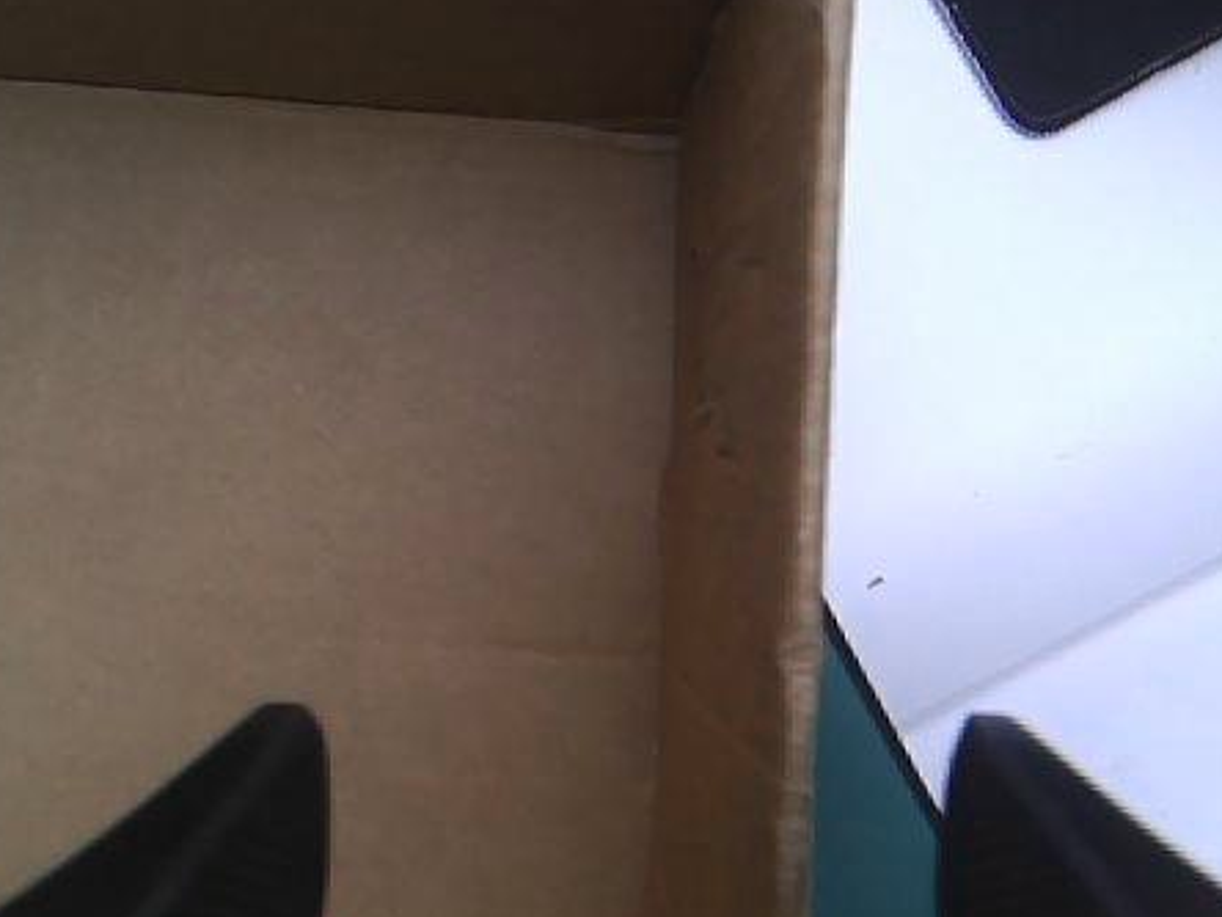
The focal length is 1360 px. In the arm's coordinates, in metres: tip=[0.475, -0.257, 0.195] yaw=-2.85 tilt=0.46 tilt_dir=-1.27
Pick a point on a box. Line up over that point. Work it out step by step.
Box: at (287, 262)
Spot straight below the gripper: (624, 694)
Gap right in the image: about -0.062 m
Gap up in the image: about 0.076 m
Image right, in the arm's axes = (cos(yaw), sin(yaw)) = (cos(-2.85), sin(-2.85)) = (-0.958, -0.287)
Image up, in the arm's axes = (-sin(yaw), cos(yaw)) = (0.287, -0.958)
Move = gap right * image right + gap up * image up = -0.062 * (-0.958, -0.287) + 0.076 * (0.287, -0.958) = (0.081, -0.055) m
New position = tip + move = (0.475, -0.257) + (0.081, -0.055) = (0.556, -0.312) m
Distance to move = sqrt(0.081^2 + (-0.055)^2) = 0.098 m
Already lined up (within 0.02 m)? 0.098 >= 0.02, so no
